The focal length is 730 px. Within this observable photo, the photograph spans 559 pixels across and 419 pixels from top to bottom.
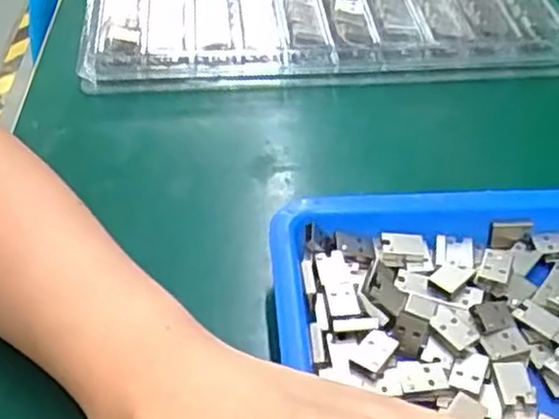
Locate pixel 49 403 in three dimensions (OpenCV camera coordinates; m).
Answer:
(-0.085, 0.072, 0.264)

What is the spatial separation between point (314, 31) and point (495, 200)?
178 mm

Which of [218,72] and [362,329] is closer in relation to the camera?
[362,329]

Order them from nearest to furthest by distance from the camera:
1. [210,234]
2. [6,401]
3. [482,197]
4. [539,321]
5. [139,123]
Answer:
[6,401], [539,321], [482,197], [210,234], [139,123]

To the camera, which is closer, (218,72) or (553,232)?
(553,232)

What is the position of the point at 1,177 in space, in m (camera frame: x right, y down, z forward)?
(-0.115, -0.013, 0.296)

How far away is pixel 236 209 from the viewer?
371 mm

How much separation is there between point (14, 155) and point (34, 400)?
11.0 centimetres

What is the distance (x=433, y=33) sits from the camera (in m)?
0.454

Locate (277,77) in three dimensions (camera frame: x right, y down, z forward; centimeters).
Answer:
(-0.1, -7.8, 43.7)

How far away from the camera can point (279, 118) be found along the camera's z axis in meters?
0.419

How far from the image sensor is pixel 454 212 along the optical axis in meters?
0.327

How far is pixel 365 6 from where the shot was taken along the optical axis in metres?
0.468

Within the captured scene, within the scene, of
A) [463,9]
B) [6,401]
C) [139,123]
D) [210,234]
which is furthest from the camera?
[463,9]

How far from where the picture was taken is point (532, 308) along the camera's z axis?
30.1 cm

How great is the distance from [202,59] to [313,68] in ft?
0.215

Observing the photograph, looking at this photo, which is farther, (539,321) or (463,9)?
(463,9)

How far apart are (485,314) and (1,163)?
21.0 centimetres

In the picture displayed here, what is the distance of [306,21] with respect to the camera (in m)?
0.461

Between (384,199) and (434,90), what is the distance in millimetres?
135

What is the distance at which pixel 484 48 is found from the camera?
1.447 feet

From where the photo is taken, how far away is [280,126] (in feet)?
1.357

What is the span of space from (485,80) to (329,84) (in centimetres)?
9.2
